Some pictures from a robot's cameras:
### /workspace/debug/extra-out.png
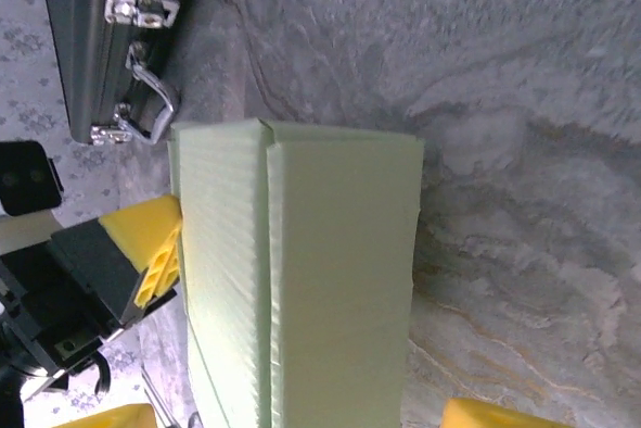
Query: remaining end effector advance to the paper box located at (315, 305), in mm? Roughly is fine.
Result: 15
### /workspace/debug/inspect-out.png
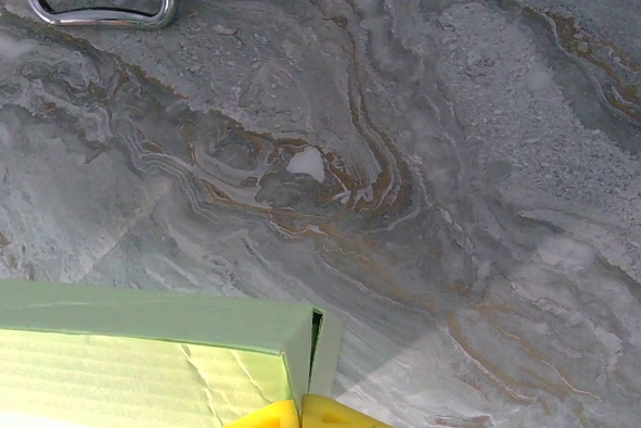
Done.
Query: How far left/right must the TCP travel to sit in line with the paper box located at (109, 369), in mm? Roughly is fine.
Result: left by 45
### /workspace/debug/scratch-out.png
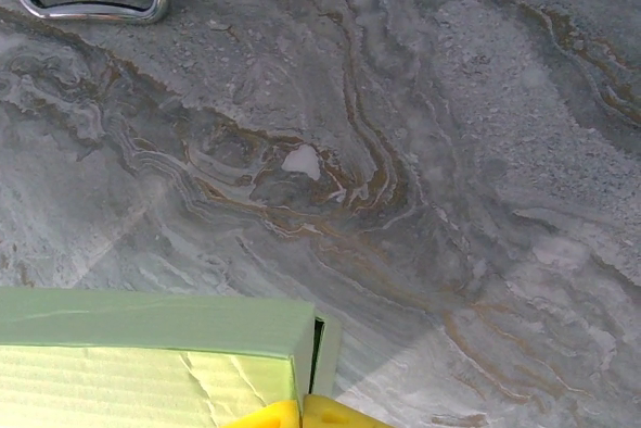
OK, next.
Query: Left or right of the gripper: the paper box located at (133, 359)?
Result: left
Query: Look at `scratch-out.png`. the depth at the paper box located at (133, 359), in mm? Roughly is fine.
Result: 94
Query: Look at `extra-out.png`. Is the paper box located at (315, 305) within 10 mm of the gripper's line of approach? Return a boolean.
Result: False
